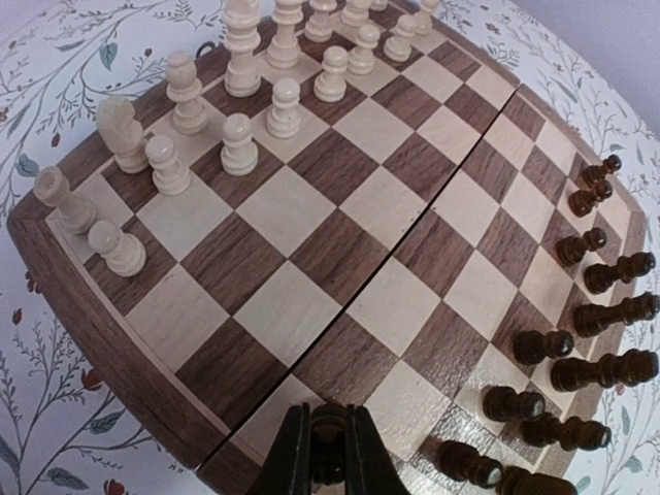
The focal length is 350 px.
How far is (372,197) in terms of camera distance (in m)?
0.149

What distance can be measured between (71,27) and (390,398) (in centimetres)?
33.2

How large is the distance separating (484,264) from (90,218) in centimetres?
17.1

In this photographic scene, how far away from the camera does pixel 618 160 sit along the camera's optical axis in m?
0.160

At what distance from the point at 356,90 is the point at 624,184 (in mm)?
255

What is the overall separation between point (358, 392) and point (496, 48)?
11.63 inches

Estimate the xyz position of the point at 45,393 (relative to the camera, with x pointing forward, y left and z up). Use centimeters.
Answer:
(11.9, 13.2, -7.1)

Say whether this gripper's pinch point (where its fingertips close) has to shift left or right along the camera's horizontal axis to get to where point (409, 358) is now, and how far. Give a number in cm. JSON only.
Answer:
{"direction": "right", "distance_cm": 3.2}

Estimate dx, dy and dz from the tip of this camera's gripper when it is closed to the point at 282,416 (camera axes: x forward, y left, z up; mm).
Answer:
(21, 16, -10)

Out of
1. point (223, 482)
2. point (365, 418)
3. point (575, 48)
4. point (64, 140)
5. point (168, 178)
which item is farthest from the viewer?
point (575, 48)

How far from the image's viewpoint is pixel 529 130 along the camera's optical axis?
18.5 centimetres

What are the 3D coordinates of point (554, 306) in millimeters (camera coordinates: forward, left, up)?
(148, -113, -32)

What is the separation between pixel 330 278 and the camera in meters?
0.134

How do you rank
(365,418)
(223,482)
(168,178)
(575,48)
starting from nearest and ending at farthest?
(365,418), (223,482), (168,178), (575,48)

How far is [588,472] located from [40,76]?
45.1 cm

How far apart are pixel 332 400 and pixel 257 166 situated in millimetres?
99

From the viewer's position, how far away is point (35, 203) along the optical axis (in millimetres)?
123

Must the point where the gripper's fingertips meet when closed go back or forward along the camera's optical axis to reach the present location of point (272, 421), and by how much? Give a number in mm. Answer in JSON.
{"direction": "forward", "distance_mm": 20}

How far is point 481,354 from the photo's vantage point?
0.439 feet

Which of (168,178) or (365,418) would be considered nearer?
(365,418)

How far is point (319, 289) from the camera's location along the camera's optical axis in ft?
0.434

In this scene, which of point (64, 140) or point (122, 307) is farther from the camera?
point (64, 140)

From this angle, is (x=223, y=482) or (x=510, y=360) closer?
(x=223, y=482)

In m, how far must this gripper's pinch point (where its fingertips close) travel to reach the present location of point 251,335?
0.044

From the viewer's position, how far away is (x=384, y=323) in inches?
5.19

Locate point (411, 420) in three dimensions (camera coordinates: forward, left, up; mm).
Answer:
(121, -33, -68)

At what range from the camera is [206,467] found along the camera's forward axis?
10.3 centimetres
